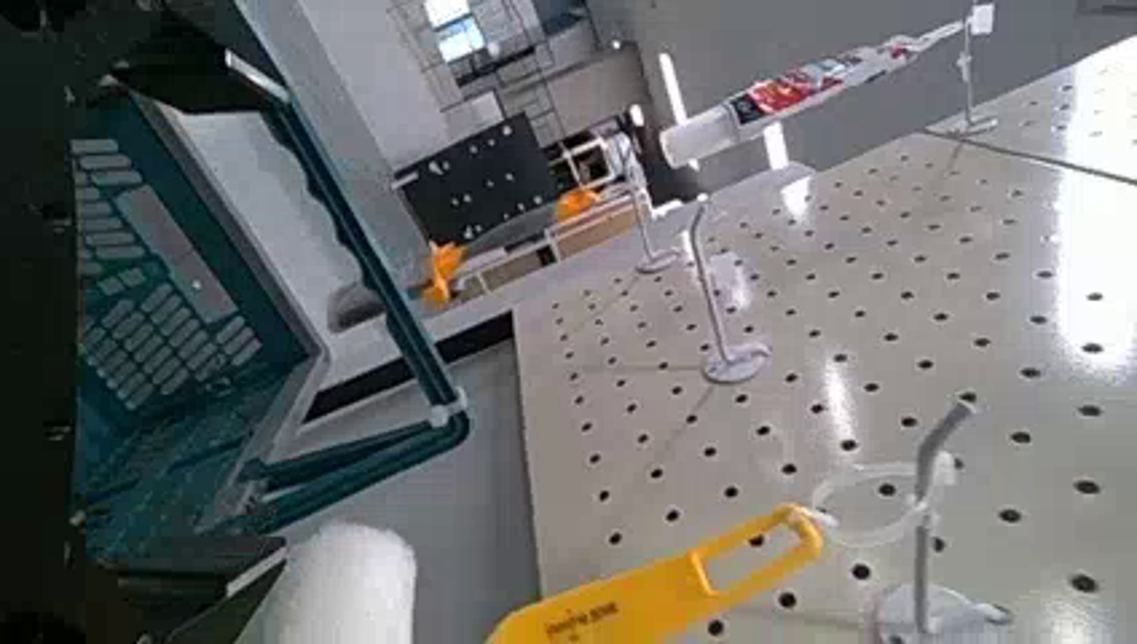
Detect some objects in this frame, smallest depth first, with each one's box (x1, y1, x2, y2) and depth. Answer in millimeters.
- yellow plastic tool: [491, 504, 823, 644]; 148 mm
- white cylindrical object: [241, 523, 416, 644]; 166 mm
- teal plastic basket: [72, 94, 327, 558]; 375 mm
- toothpaste tube: [662, 21, 963, 166]; 427 mm
- white cylindrical object: [660, 105, 740, 169]; 432 mm
- yellow plastic tool: [424, 241, 464, 306]; 464 mm
- yellow plastic tool: [555, 188, 601, 223]; 464 mm
- black perforated board: [400, 115, 555, 244]; 4468 mm

